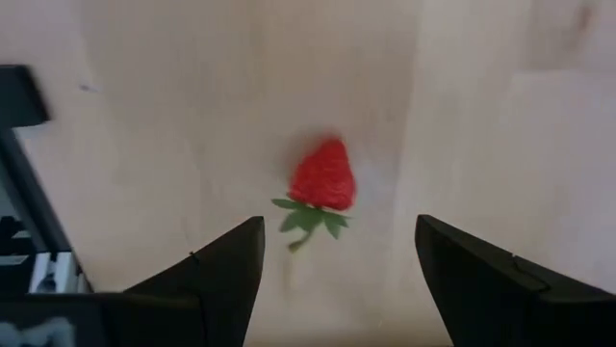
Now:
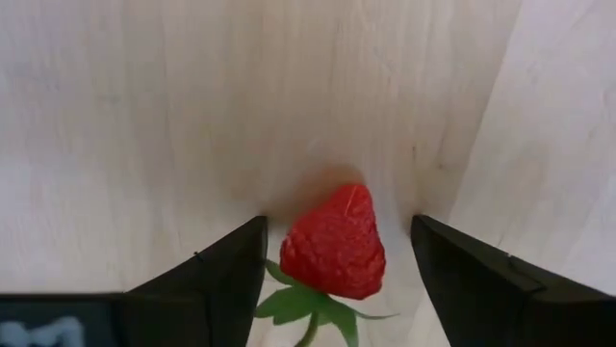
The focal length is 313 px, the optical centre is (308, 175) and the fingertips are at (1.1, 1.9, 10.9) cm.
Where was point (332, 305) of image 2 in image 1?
[323, 215]
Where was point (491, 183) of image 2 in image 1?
[420, 124]
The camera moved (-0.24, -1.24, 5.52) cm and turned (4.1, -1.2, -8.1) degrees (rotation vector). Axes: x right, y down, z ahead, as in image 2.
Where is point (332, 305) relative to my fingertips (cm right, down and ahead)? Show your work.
Same point in image 1: (323, 215)
Lens distortion: small
With the camera's turn undone = (323, 215) rotated by (-4.1, 1.2, 8.1) degrees = (322, 240)
Shift in y = 240 - 305 = -65 px
Pixels from centre = 240 - 175 = 65 px
Depth = (focal length · move down - pixels from centre · move ahead) / shift = (313 · (-1.24) - 65 · 5.52) / (-65) = (-388.12 - 358.8) / (-65) = -746.92 / (-65) = 11.5 cm
Right of the camera = (x - centre x) · depth / focal length = (332 - 308) · 11.5 / 313 = 0.9 cm
Down from the camera = (y - centre y) · depth / focal length = (305 - 175) · 11.5 / 313 = 4.8 cm
Offset = (right, down, depth) - fingertips = (0.9, 4.8, 11.5) - (1.1, 1.9, 10.9) = (-0.2, 2.9, 0.6) cm
Between the fingers? no
